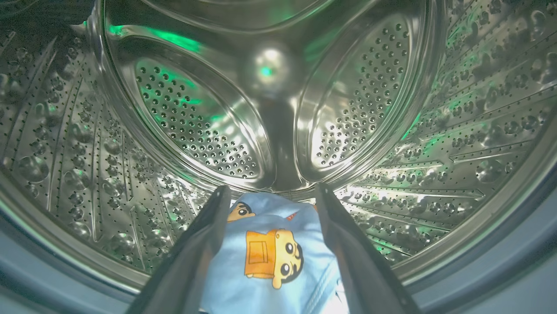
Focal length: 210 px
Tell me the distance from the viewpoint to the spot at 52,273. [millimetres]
120 millimeters
